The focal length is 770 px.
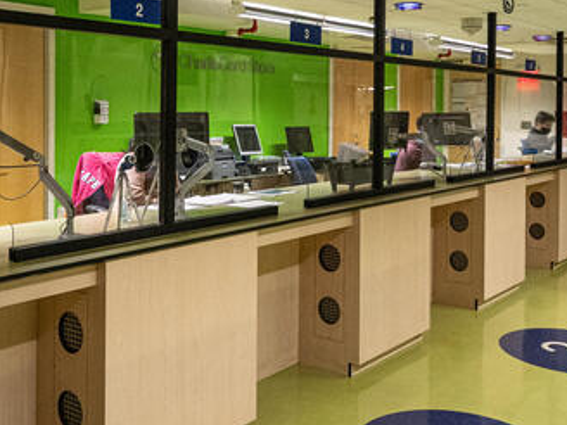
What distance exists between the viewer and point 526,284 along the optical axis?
26.5 ft

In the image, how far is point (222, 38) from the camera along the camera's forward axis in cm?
412

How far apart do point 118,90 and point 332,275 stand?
2067 millimetres

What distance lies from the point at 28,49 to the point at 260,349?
2547 millimetres

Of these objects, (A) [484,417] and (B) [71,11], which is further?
(A) [484,417]

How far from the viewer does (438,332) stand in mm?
6197

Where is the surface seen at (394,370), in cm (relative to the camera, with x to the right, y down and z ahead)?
(73, 105, 523)

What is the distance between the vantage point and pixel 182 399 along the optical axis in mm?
3538

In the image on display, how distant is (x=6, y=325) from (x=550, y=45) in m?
8.89

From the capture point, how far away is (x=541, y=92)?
8902 mm

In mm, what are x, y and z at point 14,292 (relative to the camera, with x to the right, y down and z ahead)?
(-1004, 301, 2806)

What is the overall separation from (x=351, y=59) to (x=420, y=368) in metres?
2.15

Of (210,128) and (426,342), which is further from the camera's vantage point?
(426,342)

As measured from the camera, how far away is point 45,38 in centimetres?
319

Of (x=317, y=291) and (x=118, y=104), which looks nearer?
(x=118, y=104)

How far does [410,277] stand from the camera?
5594mm

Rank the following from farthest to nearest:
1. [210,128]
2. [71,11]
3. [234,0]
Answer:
1. [234,0]
2. [210,128]
3. [71,11]

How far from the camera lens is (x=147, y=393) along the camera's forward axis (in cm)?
333

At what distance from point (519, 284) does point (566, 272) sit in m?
1.21

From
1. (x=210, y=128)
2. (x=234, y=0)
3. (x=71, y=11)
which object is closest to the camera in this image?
(x=71, y=11)

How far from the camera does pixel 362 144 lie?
218 inches

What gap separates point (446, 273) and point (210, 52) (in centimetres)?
373

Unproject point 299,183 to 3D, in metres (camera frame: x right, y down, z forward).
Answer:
(0.11, -0.19, 5.31)
